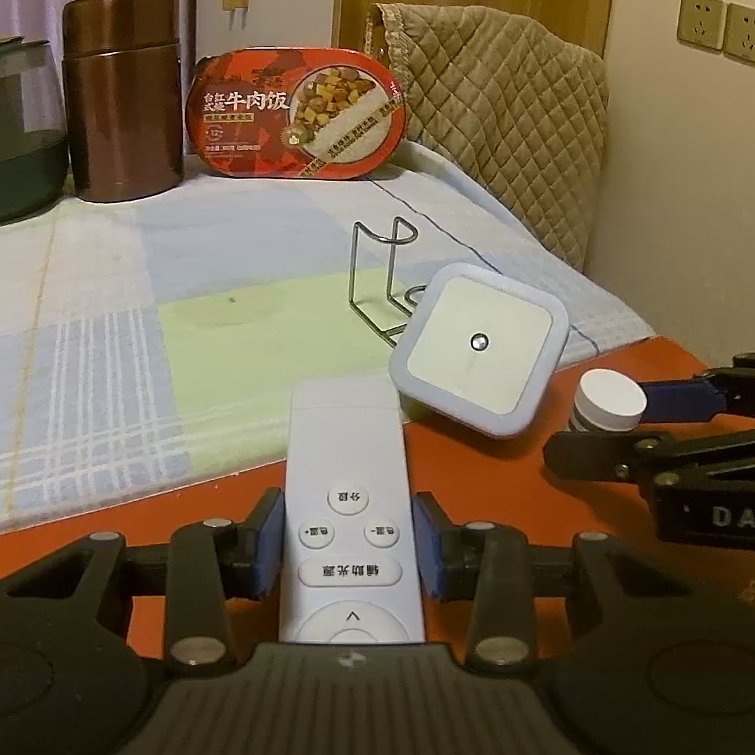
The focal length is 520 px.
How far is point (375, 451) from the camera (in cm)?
16.3
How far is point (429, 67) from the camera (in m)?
0.521
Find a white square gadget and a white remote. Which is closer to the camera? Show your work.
White square gadget: pixel (477, 352), depth ≈ 20.5 cm
White remote: pixel (350, 572), depth ≈ 13.3 cm
Depths: 13.3 < 20.5
Answer: white remote
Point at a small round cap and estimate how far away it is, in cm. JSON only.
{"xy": [609, 400], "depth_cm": 19.1}
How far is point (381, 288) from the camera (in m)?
0.308
